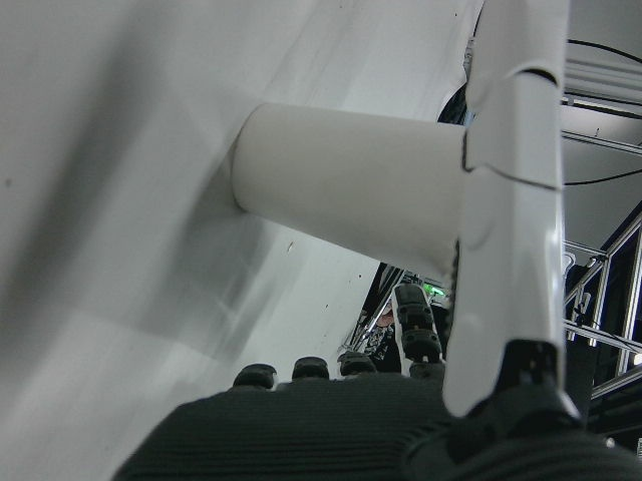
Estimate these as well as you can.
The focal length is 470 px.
**Question:** between point [503, 429] and point [348, 201] which is further from camera
**Answer:** Point [348, 201].

**Question:** Estimate the camera's range to point [180, 254]. A rough figure will do.
**Answer:** 19 centimeters.

**Question:** What's the camera depth reading for point [279, 458]? A rough figure will do.
**Answer:** 8 centimeters.

**Question:** Tell me the distance from the camera to point [351, 405]. A rough figure will do.
**Answer:** 9 centimeters.

**Question:** From where the camera is, is point [40, 26] the more distant one compared to point [99, 257]? Yes or no?
**Answer:** No.

